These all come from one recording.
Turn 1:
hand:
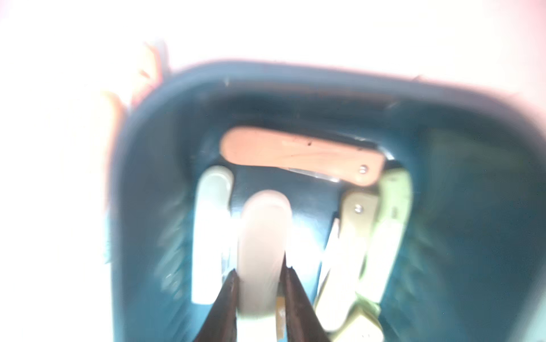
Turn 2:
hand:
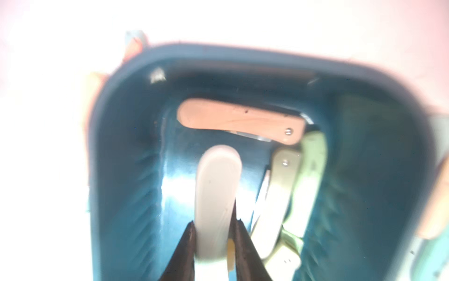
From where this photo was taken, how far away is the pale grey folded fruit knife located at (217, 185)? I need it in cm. 8.0 centimeters
